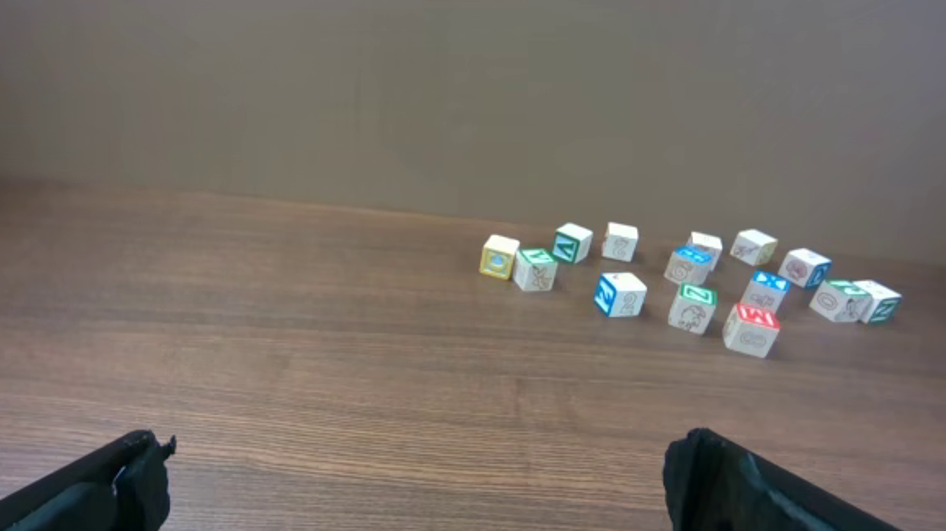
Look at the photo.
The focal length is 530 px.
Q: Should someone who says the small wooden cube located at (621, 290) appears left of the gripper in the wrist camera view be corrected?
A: yes
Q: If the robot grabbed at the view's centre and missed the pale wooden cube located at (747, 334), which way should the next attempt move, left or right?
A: right
